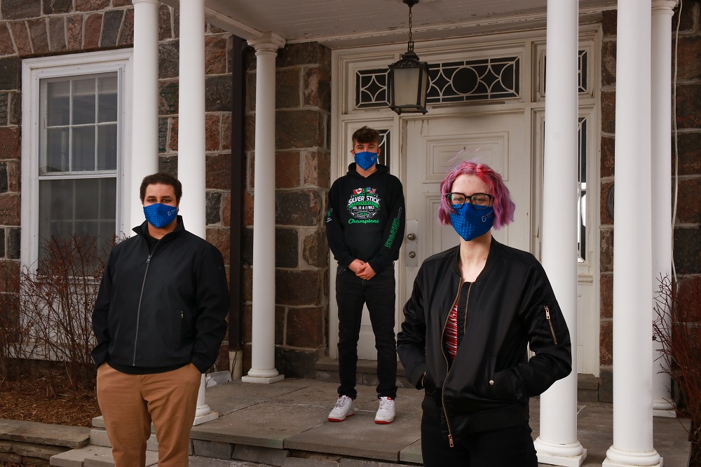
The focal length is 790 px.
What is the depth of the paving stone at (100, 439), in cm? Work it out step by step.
Edge pixels: (89, 442), (111, 442)
Actual size ~ 14.2 cm
Size in the image = 111 - 89 = 22 px
Distance = focal length * actual size / size in the image = 790 * 14.2 / 22 = 509.9 cm
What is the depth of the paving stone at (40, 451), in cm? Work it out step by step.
Edge pixels: (11, 442), (69, 449)
Actual size ~ 40.7 cm
Size in the image = sqrt((69 - 11)**2 + (449 - 442)**2) = 58 px
Distance = focal length * actual size / size in the image = 790 * 40.7 / 58 = 554.4 cm
